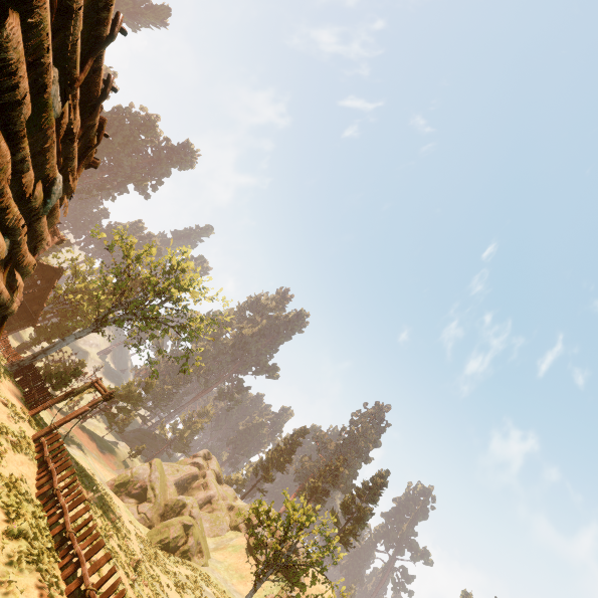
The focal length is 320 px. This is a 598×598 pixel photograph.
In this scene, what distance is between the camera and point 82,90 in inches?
284

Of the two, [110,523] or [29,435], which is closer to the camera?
[29,435]

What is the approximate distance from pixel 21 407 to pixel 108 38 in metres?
19.2

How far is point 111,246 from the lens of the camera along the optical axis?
26388mm

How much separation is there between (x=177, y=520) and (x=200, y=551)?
4.17 m

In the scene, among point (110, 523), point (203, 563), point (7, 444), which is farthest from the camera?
point (203, 563)

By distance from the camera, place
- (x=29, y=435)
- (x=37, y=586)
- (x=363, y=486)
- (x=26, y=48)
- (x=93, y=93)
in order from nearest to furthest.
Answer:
(x=26, y=48) → (x=93, y=93) → (x=37, y=586) → (x=29, y=435) → (x=363, y=486)

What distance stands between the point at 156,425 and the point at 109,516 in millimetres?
62466

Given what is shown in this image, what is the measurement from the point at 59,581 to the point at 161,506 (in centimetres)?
3006

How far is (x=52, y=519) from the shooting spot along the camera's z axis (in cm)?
1167

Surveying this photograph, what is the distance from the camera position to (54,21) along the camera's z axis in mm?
4790

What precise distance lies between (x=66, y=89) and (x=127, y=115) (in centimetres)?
8424

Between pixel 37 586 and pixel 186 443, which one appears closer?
pixel 37 586

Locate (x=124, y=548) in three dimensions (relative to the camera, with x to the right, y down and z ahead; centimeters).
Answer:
(-1010, 1444, 1899)

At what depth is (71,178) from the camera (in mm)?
8878

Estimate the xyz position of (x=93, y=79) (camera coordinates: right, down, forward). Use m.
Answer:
(-4.48, -4.80, 7.11)

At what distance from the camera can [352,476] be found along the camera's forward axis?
242ft

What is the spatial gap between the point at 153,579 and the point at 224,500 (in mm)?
28214

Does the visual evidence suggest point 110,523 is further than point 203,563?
No

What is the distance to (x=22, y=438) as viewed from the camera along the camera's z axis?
1481cm

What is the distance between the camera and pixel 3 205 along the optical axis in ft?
17.8

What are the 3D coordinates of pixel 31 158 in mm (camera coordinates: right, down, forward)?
(-4849, -2560, 5936)

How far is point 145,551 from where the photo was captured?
25.8m
